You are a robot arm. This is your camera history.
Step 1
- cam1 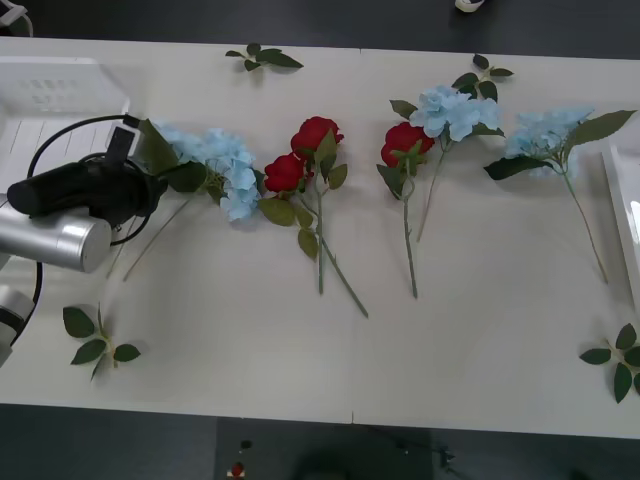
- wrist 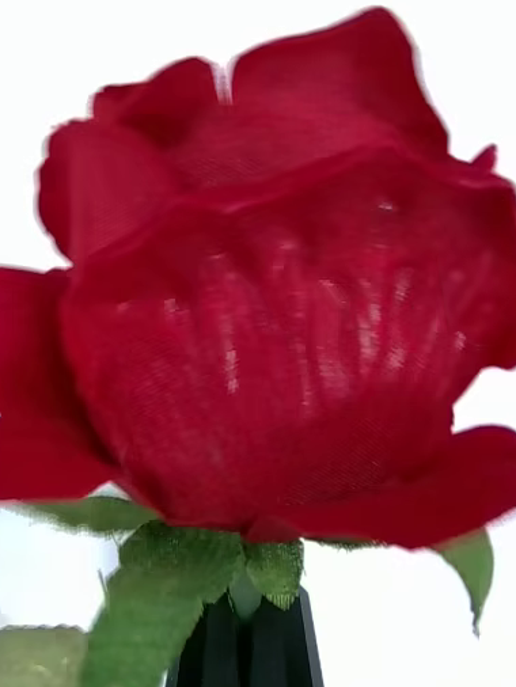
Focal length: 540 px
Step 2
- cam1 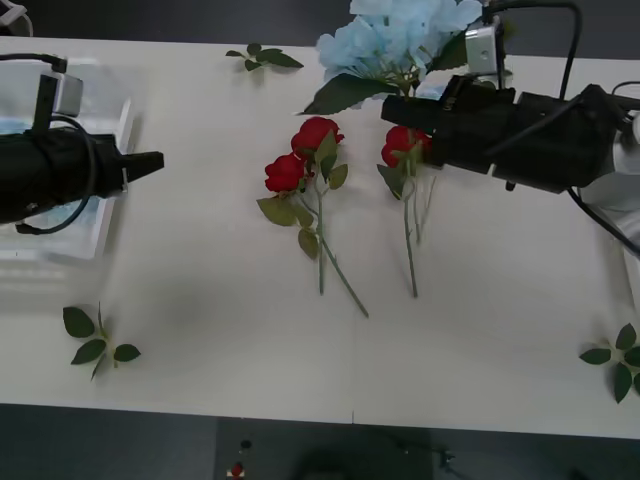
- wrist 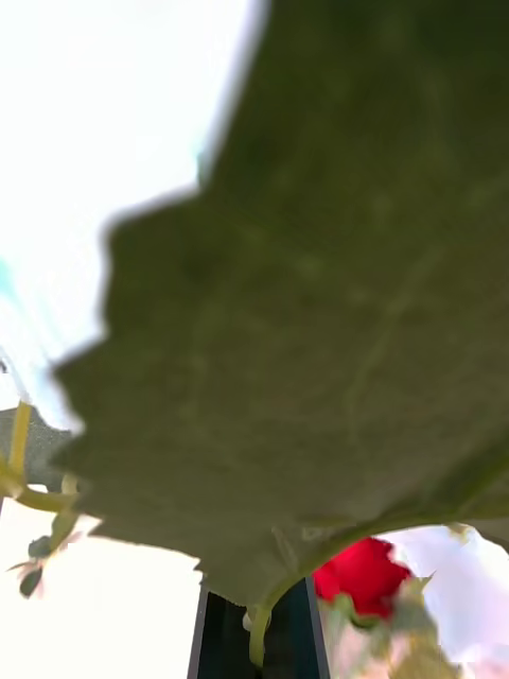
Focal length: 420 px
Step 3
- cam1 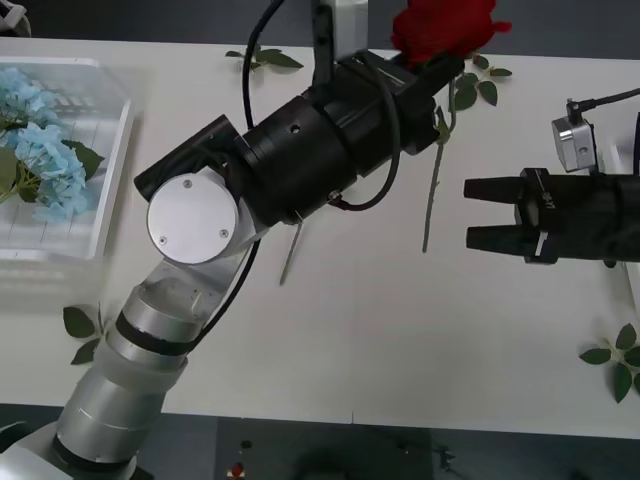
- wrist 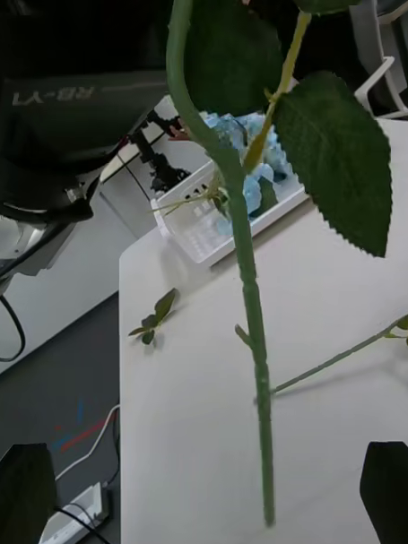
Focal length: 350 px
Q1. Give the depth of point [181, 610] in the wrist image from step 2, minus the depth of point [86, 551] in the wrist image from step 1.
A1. 13.7 centimeters

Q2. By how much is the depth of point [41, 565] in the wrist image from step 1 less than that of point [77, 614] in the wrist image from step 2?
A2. 18.4 centimeters

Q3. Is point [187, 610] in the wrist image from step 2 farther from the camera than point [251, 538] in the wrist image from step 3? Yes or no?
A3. Yes

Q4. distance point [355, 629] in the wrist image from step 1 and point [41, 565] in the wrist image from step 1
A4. Approx. 16.8 centimeters

